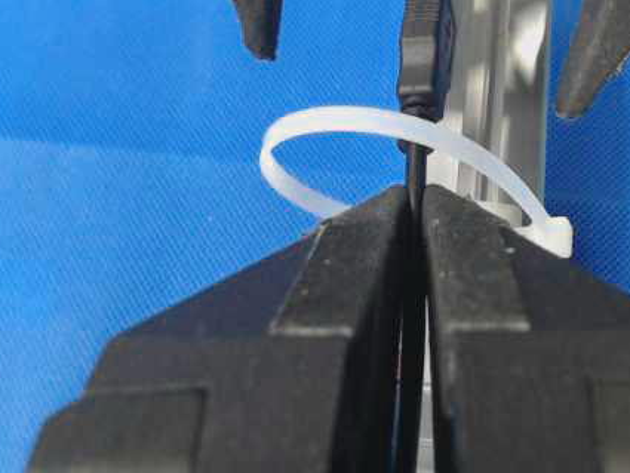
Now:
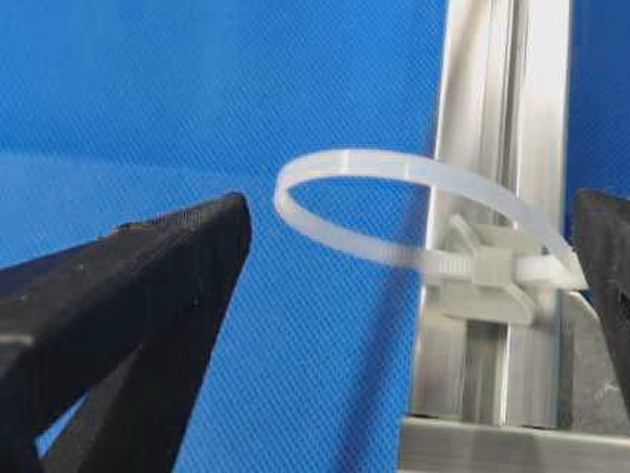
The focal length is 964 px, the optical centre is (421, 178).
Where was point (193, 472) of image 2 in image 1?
hidden
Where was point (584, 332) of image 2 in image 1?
hidden
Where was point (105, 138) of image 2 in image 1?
[95, 125]
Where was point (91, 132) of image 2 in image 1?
[80, 119]
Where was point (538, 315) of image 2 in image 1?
hidden
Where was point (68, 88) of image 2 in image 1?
[60, 77]
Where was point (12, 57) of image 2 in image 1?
[5, 47]
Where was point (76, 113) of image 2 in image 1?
[66, 101]
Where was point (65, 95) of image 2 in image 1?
[56, 84]
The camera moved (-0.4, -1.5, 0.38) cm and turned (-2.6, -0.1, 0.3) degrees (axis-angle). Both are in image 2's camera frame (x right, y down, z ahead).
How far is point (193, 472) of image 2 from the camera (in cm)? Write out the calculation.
Match in image 1: hidden, so can't triangulate
Depth ≈ 21.7 cm
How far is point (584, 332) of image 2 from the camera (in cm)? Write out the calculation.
Match in image 1: hidden, so can't triangulate
Depth ≈ 20.4 cm
